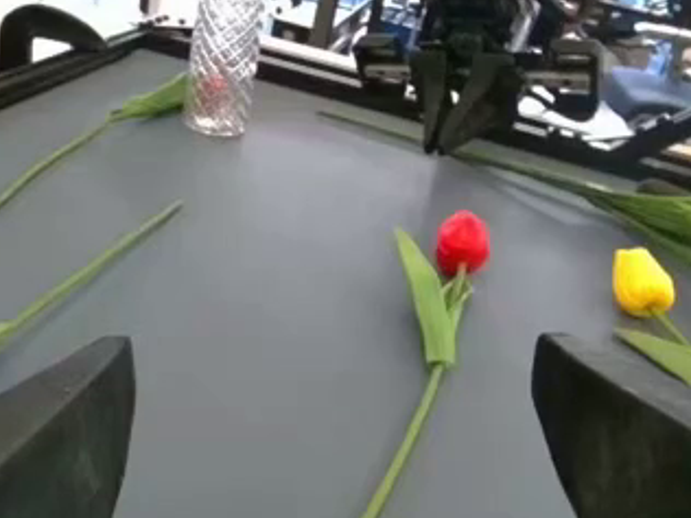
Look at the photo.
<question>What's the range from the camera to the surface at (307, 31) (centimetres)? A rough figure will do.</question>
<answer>263 centimetres</answer>
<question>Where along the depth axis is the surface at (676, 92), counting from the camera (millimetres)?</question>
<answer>2671 millimetres</answer>
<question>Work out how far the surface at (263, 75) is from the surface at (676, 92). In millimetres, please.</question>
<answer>2344 millimetres</answer>
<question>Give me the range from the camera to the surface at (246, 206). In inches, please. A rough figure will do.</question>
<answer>19 inches</answer>
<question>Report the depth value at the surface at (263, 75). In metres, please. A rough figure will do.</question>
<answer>0.74 metres</answer>
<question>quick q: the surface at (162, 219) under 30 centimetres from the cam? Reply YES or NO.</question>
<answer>NO</answer>
